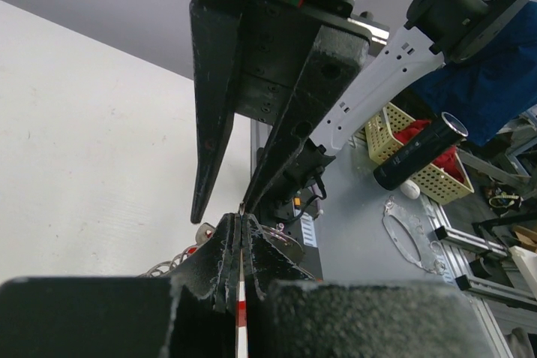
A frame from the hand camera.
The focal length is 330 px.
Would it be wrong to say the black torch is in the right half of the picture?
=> no
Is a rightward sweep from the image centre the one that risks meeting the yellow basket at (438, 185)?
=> yes
